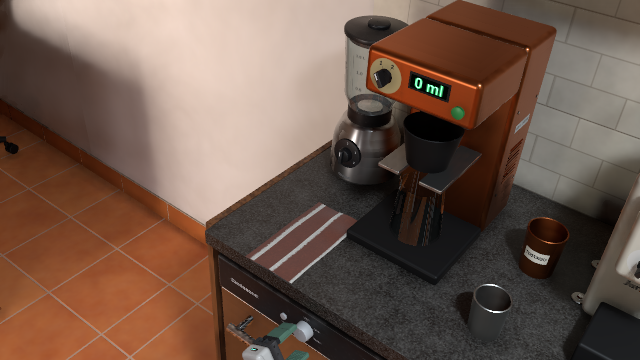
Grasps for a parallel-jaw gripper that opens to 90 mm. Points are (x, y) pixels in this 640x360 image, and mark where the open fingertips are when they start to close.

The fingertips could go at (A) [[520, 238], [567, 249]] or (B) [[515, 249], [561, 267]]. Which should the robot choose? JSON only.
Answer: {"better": "A", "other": "slips"}

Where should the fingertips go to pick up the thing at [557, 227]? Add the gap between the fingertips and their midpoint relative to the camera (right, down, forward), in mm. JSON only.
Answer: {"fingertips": [[521, 234], [567, 249]], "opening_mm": 90, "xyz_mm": [448, 123, 1223]}

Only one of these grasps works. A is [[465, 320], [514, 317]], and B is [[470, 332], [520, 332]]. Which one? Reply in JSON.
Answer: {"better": "A", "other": "slips"}

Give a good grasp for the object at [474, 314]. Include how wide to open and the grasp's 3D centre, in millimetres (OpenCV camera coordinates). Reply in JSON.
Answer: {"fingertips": [[462, 308], [509, 327]], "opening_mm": 84, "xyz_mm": [293, 244, 1080]}

